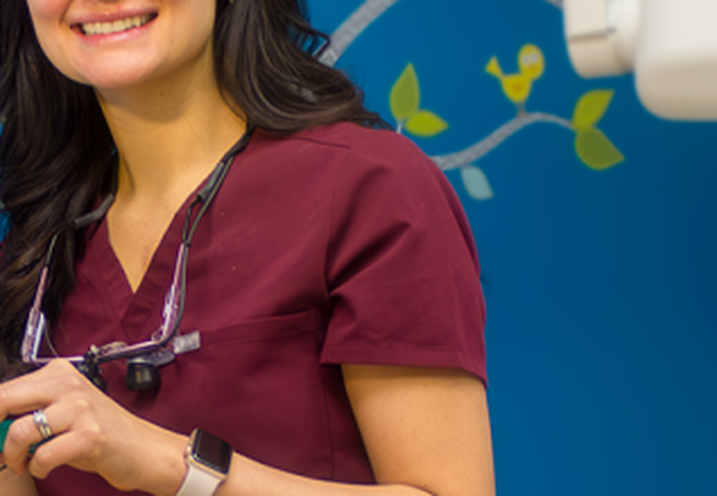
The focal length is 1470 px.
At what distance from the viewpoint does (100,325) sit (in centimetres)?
133

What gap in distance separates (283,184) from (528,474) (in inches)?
50.9

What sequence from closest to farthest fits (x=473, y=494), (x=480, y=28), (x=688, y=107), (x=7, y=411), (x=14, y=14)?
(x=688, y=107) → (x=7, y=411) → (x=473, y=494) → (x=14, y=14) → (x=480, y=28)

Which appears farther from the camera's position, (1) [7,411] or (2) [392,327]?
(2) [392,327]

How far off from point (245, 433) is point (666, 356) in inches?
60.9

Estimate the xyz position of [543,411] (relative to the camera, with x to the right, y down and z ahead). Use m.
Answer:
(0.31, 0.27, 2.48)

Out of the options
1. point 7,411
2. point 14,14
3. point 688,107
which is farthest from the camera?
point 14,14

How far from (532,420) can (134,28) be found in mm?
1344

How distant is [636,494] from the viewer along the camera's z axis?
102 inches

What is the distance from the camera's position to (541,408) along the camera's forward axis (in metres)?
2.48

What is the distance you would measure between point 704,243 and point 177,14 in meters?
1.60

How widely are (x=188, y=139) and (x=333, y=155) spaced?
163mm

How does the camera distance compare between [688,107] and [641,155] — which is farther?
[641,155]

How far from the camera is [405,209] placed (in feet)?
4.05

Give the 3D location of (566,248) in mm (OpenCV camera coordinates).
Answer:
(349, 0, 2522)

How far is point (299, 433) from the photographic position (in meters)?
1.23

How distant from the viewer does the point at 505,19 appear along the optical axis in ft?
8.06

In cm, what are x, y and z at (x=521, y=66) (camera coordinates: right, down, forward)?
(27, -30, 248)

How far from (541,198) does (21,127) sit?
1206 mm

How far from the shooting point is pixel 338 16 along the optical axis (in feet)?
7.46

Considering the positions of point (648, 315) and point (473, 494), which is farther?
point (648, 315)

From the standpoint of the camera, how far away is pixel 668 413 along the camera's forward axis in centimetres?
264

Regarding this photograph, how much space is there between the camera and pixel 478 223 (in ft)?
7.93
